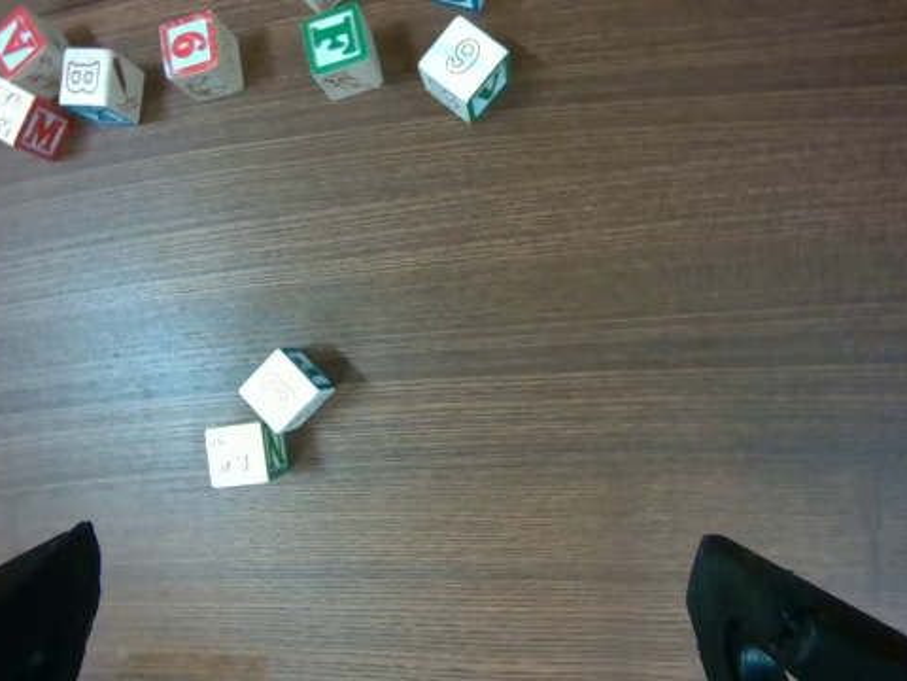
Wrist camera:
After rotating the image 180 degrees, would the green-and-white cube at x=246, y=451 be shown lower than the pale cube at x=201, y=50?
no

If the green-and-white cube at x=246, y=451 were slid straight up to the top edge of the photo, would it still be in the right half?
no

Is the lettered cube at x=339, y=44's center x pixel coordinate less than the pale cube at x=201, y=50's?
no

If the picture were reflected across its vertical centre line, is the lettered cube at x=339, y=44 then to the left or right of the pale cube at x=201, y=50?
left

